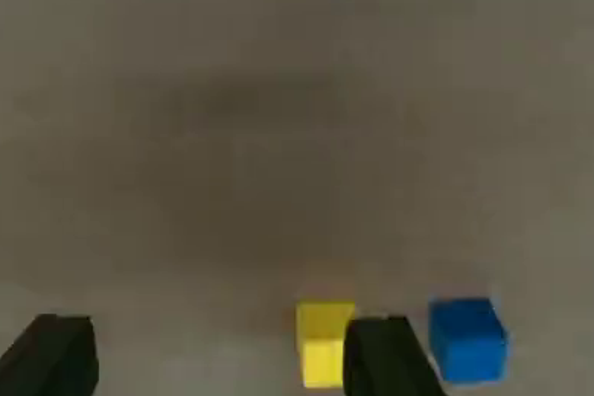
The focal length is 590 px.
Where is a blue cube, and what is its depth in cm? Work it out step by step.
Location: (468, 335)
Edges: (469, 299), (469, 383)
Apparent span = 383 - 299 = 84 px
Physical span ≈ 6.8 cm
Depth = focal length * physical span / apparent span = 590 * 6.8 / 84 = 47.8 cm
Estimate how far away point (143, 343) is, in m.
0.513
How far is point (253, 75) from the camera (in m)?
0.408
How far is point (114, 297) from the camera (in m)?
0.490
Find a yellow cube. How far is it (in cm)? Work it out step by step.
Location: (323, 320)
Edges: (325, 303), (325, 387)
Apparent span = 387 - 303 = 84 px
Physical span ≈ 6.6 cm
Depth = focal length * physical span / apparent span = 590 * 6.6 / 84 = 46.4 cm
